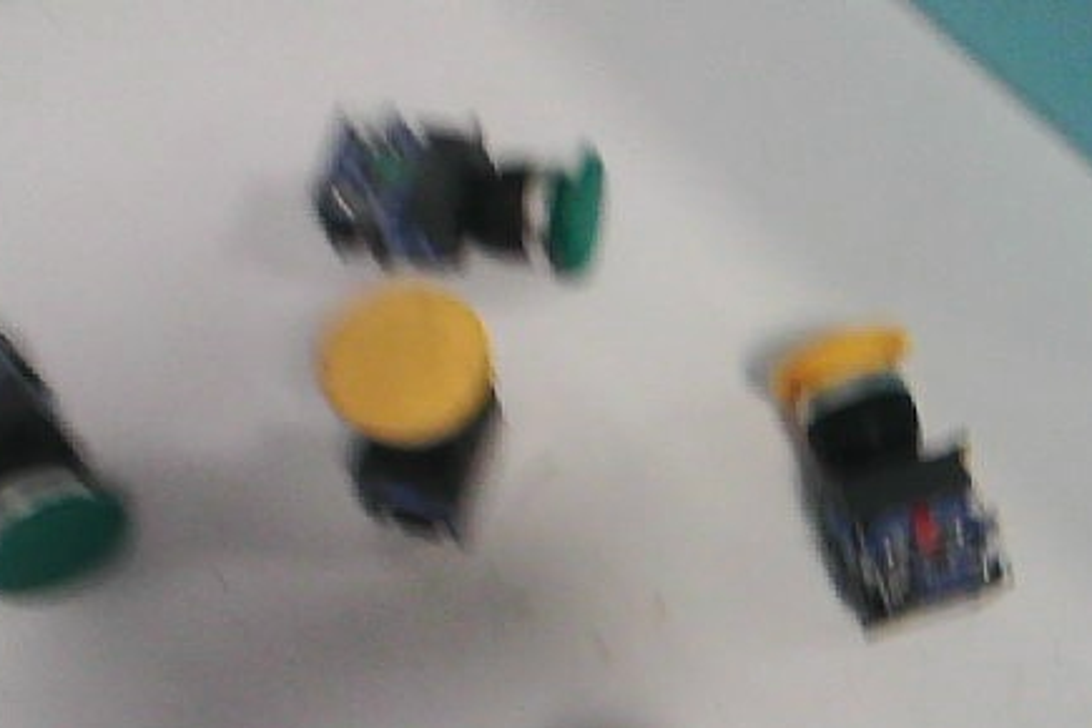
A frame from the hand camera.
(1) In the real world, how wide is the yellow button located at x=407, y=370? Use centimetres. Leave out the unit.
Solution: 3.7
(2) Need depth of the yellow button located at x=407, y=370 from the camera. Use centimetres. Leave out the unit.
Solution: 26.7
